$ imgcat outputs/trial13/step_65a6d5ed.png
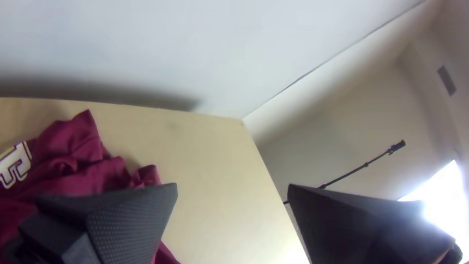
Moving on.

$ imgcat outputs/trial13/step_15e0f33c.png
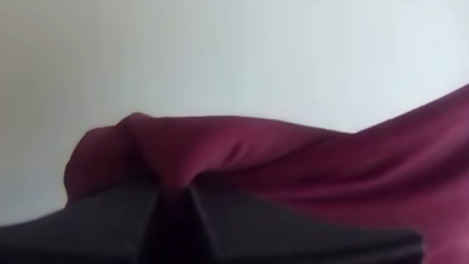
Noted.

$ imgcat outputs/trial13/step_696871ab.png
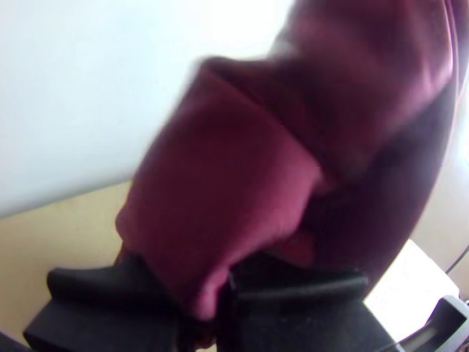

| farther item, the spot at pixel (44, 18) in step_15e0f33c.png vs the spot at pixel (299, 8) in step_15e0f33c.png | spot at pixel (299, 8) in step_15e0f33c.png |
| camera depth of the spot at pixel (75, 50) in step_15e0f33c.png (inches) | 18.2 |
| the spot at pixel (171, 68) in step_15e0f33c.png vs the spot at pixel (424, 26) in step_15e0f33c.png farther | spot at pixel (424, 26) in step_15e0f33c.png |
